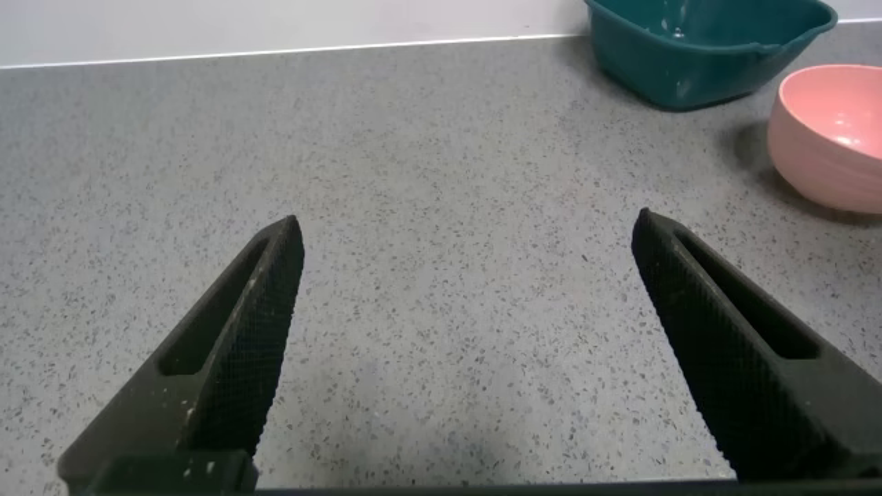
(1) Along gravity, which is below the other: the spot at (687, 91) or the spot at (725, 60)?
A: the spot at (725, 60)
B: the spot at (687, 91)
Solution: B
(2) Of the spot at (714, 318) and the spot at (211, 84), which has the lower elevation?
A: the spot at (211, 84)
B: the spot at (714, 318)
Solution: A
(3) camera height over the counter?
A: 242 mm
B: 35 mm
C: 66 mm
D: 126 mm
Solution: A
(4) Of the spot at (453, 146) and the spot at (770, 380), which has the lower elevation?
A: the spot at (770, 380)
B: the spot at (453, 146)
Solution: B
